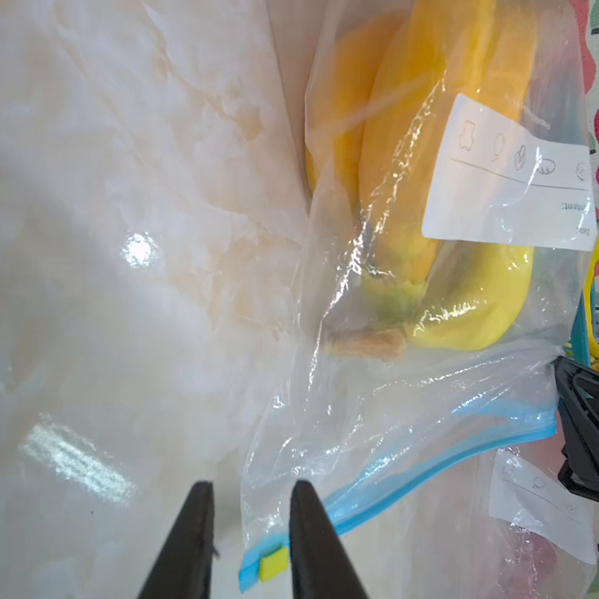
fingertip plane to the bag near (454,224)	10.3 cm.
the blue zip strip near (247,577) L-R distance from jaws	0.3 cm left.
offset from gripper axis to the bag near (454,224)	8.5 cm right, 2.3 cm up.
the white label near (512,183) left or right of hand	Right.
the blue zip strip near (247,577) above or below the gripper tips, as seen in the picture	Below.
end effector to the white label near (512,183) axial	11.6 cm.
